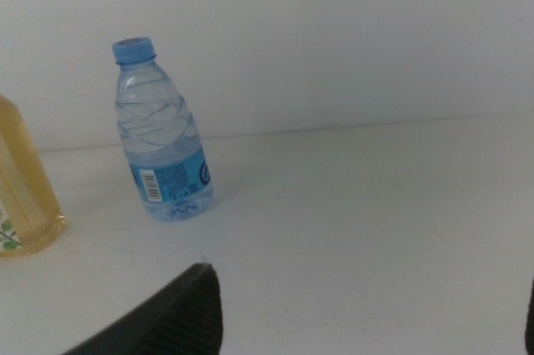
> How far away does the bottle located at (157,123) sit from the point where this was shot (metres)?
0.439 metres.
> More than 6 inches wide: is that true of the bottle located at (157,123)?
No.
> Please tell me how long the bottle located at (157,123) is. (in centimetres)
16.5 centimetres.
